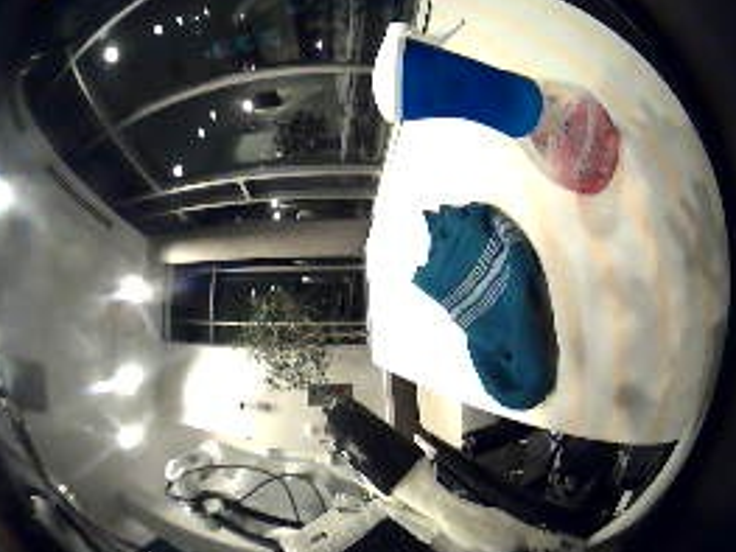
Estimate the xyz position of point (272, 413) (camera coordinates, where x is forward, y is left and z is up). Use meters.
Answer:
(2.502, 1.300, -1.957)

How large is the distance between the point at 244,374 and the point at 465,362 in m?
3.268

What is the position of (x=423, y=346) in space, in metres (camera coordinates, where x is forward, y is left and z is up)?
(0.637, -0.175, -0.214)

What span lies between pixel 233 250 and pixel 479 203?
3177mm

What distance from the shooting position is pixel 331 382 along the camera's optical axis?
2.875m

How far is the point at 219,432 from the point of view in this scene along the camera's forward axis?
2.177m

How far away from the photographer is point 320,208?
333.2 centimetres

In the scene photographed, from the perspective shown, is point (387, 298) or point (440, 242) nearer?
point (440, 242)

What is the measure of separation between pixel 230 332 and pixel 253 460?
329.7 cm

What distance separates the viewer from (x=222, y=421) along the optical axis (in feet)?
7.421

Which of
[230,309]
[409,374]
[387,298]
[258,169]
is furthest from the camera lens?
[230,309]

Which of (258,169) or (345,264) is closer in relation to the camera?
(258,169)

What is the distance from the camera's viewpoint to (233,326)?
3.002 meters

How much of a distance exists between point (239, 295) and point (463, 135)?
12.143 feet

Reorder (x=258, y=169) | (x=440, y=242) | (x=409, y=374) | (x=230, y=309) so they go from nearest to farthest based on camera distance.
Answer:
(x=440, y=242)
(x=409, y=374)
(x=258, y=169)
(x=230, y=309)

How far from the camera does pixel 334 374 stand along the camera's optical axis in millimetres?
2939

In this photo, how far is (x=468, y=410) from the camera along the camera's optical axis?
92.7 cm

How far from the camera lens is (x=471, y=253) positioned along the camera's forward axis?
355 millimetres

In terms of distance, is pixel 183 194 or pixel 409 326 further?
pixel 183 194

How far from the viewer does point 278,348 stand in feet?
7.237

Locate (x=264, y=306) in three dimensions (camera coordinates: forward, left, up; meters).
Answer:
(2.353, 1.228, -0.371)

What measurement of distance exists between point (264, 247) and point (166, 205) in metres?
1.791

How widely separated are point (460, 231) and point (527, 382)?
0.261 metres
